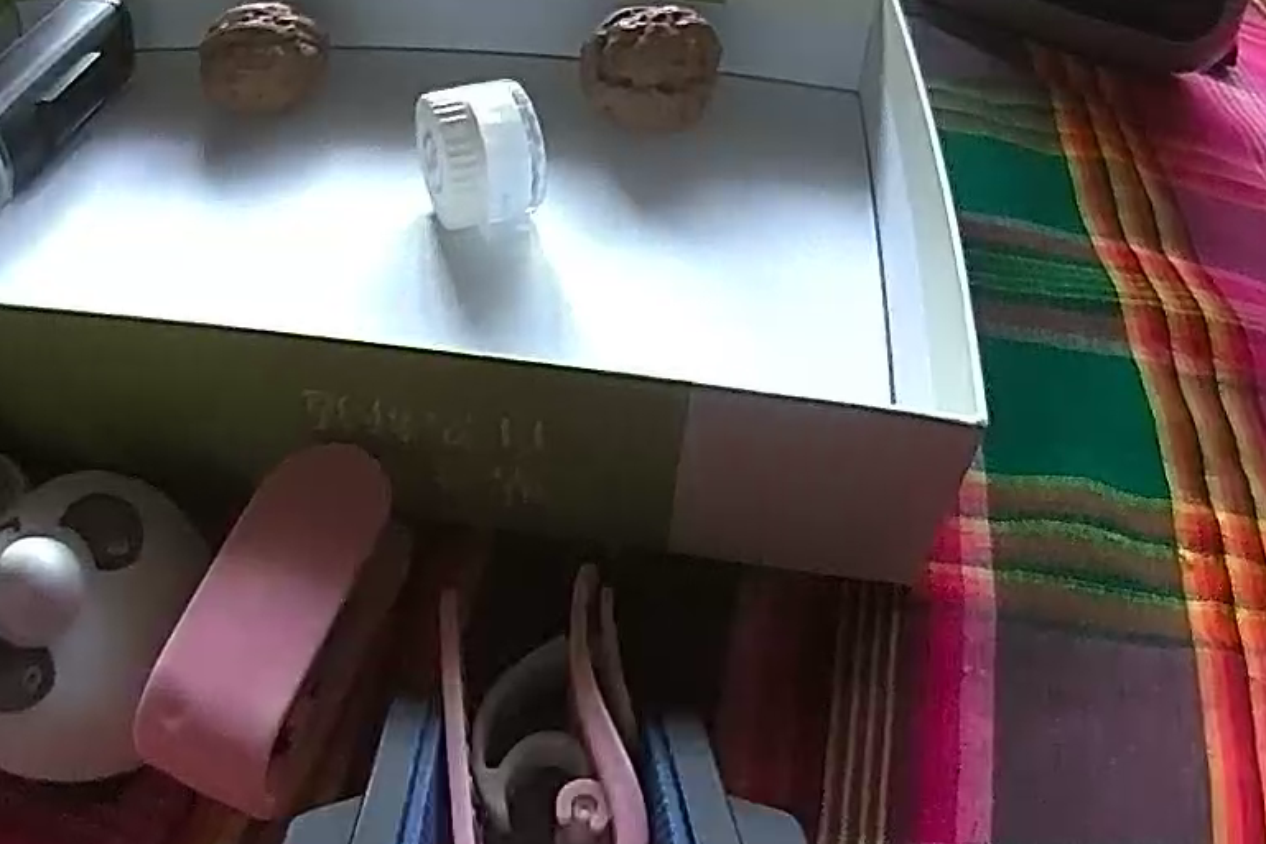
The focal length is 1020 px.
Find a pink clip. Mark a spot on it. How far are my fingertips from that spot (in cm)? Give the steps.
Where the fingertips would meet: at (539, 749), depth ≈ 12.9 cm
Pink clip: at (251, 686), depth ≈ 11.2 cm
Forward = object depth - fingertip depth = 11.2 - 12.9 = -1.7 cm
Right of the fingertips ≈ -3.3 cm
Down from the fingertips ≈ -1.2 cm
Total distance = sqrt(forward^2 + right^2 + down^2) = sqrt((-1.7)^2 + (-3.3)^2 + (-1.2)^2) = 3.9 cm
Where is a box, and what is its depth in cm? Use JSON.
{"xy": [789, 359], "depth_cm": 17.1}
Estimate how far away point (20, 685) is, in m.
0.118
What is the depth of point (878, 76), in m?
0.205
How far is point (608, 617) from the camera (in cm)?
12.7
